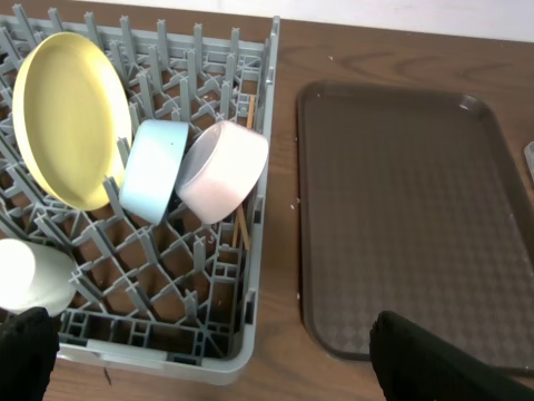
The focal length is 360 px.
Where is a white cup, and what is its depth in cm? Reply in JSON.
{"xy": [21, 273], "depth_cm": 31.9}
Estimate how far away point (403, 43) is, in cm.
63.4
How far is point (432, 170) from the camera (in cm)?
50.3
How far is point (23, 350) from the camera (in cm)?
8.3
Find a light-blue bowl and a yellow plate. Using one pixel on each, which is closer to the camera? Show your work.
Light-blue bowl: pixel (161, 135), depth ≈ 35.5 cm
Yellow plate: pixel (70, 106), depth ≈ 39.1 cm
Compare the depths: 35.5 < 39.1
Closer to the camera: light-blue bowl
